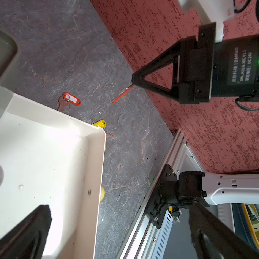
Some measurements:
Q: Give me the range from the camera to point x=176, y=108. (Unit: centimetres)
A: about 67.1 centimeters
Q: please estimate depth for point x=130, y=177
(Unit: centimetres)
A: about 43.3 centimeters
Q: I need to know if point x=37, y=92 is closer than 70 centimeters to the camera.
A: yes
Q: closer to camera: point x=75, y=151 or point x=38, y=166?
A: point x=38, y=166
Q: Estimate depth: point x=194, y=175. (Unit: centimetres)
A: about 41.9 centimeters
Q: What's the depth of point x=172, y=123 in this frame? (Unit: centimetres)
A: about 71.8 centimeters
